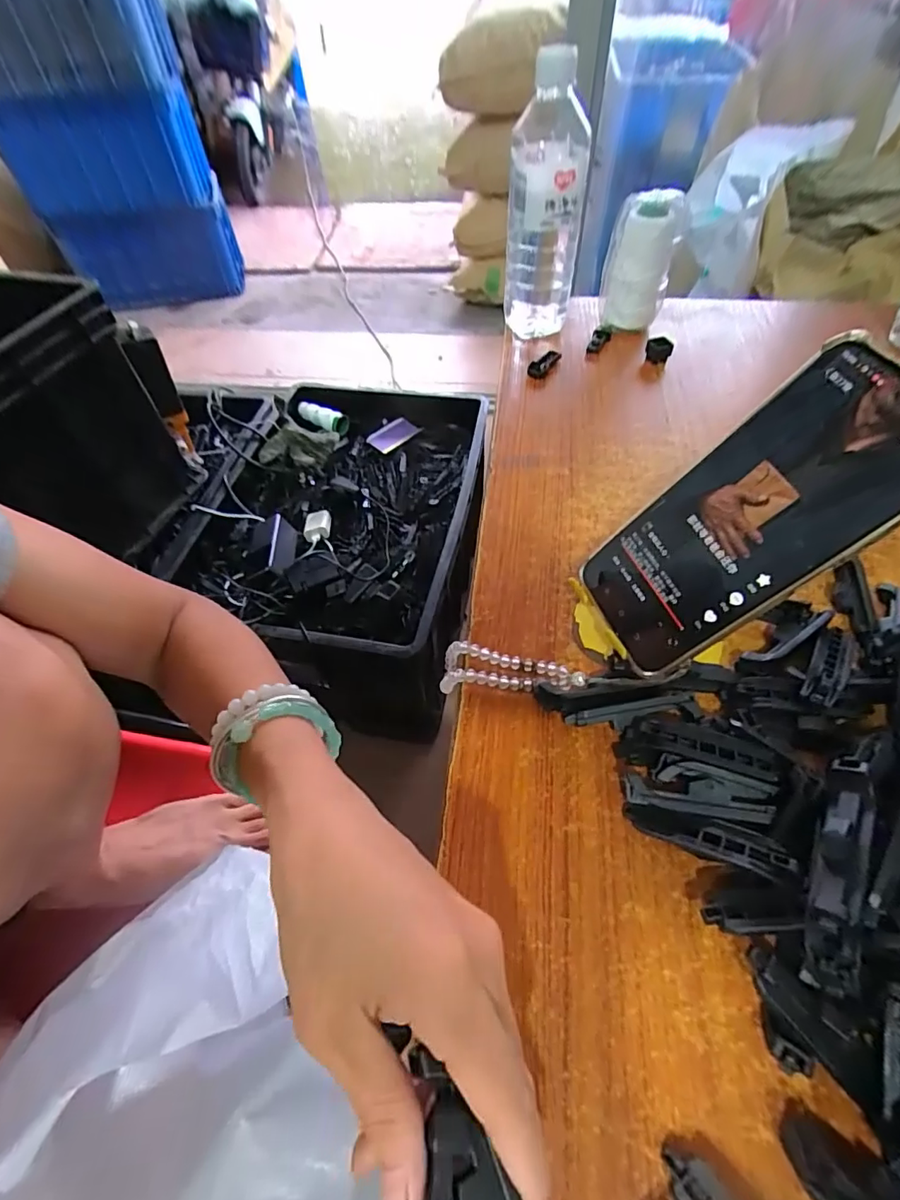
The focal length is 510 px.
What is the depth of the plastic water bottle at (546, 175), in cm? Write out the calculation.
Edge pixels: (562, 44), (531, 340)
Real size: about 28.6 cm
Apparent size = sqrt((562 - 531)^2 + (340 - 44)^2) = 298 px
Distance = focal length * real size / apparent size = 510 * 28.6 / 298 = 48.9 cm
